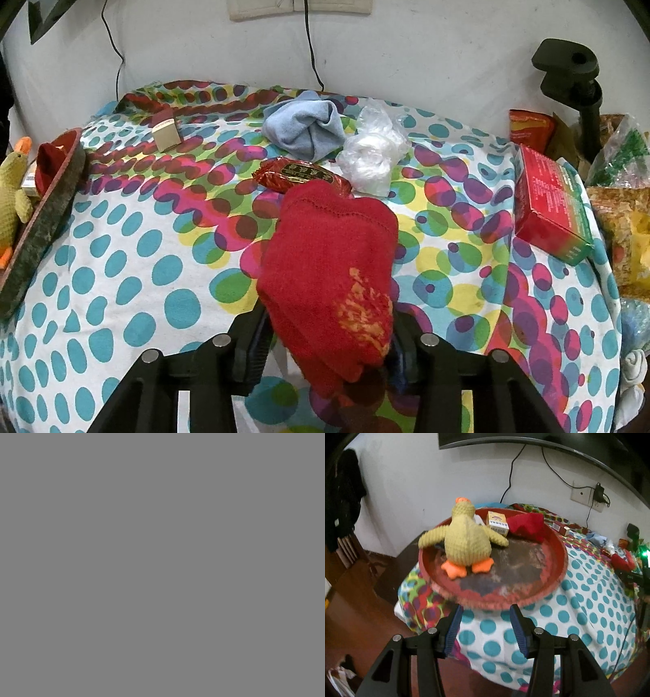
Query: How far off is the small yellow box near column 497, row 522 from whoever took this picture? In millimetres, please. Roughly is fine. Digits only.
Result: 295
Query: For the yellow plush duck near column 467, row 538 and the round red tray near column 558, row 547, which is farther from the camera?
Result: round red tray
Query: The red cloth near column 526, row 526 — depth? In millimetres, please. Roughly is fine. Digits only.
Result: 273
